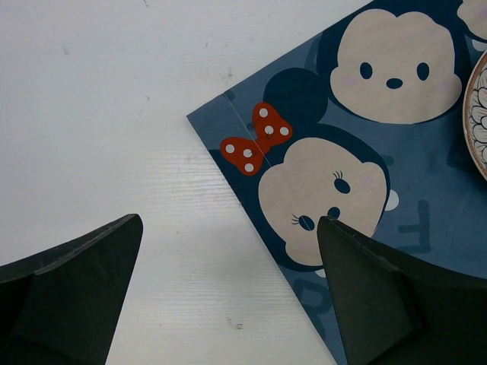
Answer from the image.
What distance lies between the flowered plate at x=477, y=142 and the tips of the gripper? 11.8 in
